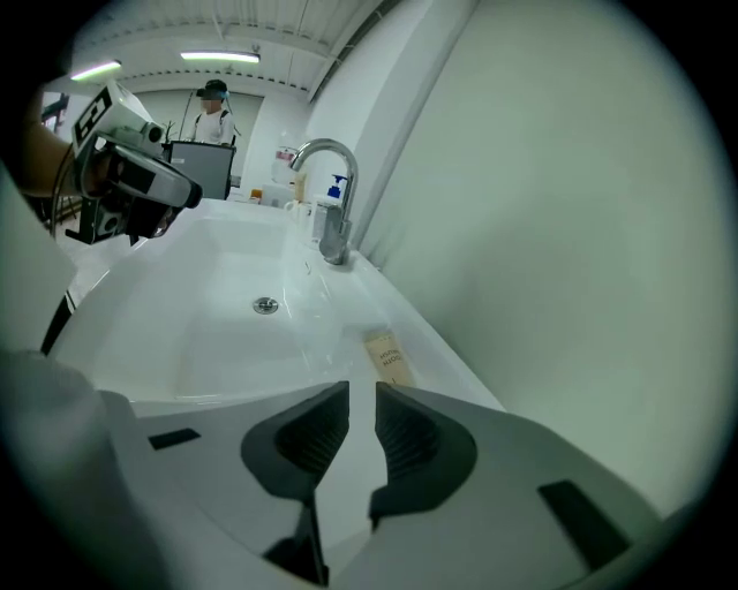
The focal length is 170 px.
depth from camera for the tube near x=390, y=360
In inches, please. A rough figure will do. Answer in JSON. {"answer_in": 9}
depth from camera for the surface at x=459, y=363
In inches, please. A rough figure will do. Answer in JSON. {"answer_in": 9}
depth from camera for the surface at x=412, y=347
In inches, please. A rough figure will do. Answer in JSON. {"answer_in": 10}
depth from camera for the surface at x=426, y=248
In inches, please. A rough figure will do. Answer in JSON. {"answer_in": 17}
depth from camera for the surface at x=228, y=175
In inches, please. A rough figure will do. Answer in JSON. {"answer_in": 30}
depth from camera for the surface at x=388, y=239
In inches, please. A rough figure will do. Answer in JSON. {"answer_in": 22}
